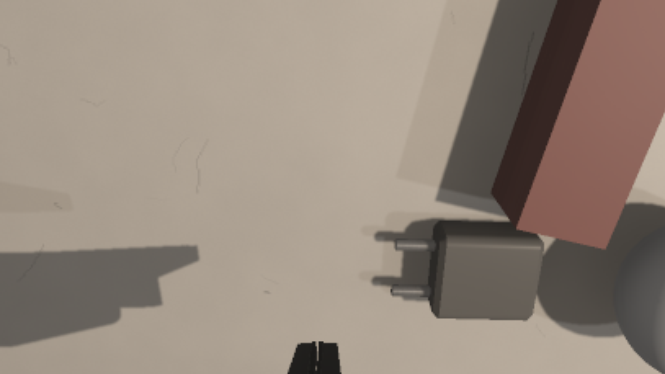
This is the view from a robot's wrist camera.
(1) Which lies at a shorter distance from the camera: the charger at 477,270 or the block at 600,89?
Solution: block
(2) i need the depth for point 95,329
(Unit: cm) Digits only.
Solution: 24.3
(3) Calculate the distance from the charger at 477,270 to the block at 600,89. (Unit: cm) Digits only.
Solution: 7.5
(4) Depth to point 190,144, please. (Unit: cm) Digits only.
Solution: 21.7
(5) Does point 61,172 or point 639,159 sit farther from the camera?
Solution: point 61,172
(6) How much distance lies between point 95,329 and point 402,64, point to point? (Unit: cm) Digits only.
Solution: 15.8
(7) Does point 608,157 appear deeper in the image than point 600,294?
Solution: No
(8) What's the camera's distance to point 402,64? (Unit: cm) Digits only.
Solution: 20.7
